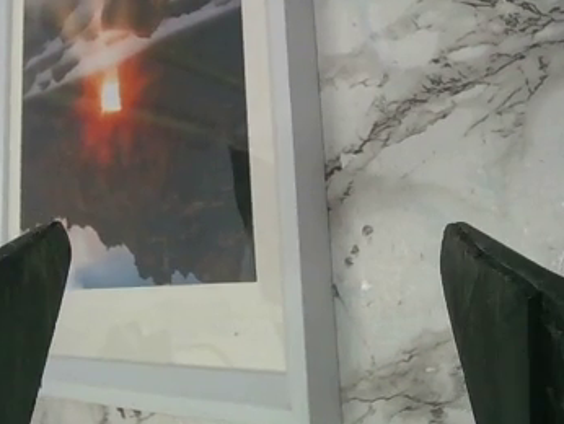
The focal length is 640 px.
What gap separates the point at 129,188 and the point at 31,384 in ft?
0.984

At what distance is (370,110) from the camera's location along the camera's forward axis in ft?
1.027

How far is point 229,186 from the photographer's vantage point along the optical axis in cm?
36.2

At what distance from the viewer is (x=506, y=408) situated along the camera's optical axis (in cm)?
11.2

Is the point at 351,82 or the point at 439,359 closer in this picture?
the point at 439,359

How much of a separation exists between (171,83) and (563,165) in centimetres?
23.9

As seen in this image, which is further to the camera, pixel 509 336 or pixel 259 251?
pixel 259 251

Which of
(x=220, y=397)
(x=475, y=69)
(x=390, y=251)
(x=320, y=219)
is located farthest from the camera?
(x=220, y=397)

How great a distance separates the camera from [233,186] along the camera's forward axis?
0.359 metres

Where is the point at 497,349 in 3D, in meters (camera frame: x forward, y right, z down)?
(0.114, 0.038, 0.024)

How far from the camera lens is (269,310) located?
0.341m

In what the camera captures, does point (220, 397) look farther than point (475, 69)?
Yes

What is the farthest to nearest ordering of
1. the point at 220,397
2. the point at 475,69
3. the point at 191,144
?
the point at 191,144 → the point at 220,397 → the point at 475,69

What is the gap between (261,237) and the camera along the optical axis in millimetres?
346

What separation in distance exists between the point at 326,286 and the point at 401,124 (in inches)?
3.47

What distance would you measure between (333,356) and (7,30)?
0.418 metres

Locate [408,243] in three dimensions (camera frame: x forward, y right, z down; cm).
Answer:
(29.8, 5.8, 1.4)

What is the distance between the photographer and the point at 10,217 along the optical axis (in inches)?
20.62

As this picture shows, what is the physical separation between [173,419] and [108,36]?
0.260 meters

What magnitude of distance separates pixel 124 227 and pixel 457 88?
0.239 metres

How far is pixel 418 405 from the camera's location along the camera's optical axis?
0.293 metres

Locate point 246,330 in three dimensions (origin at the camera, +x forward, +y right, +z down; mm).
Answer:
(351, -19, 63)

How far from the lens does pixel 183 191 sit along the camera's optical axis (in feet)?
1.270
